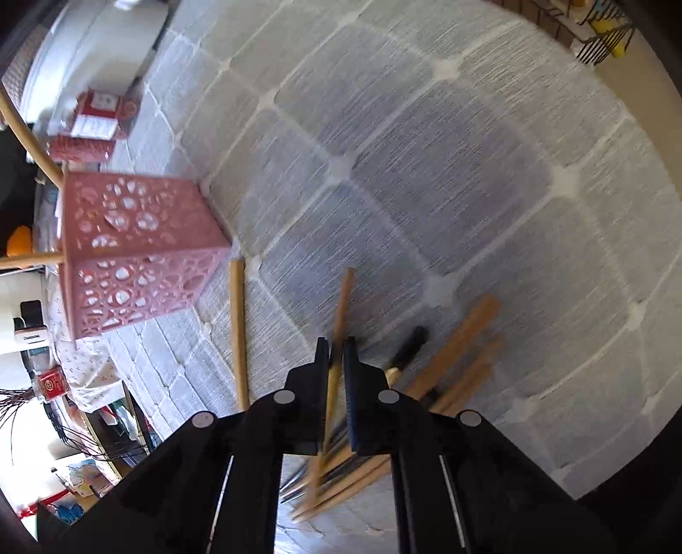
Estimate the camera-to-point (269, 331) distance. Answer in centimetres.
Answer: 14.7 centimetres.
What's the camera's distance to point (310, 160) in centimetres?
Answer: 11.9 centimetres.
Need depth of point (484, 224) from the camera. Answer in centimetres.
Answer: 9.0 centimetres.
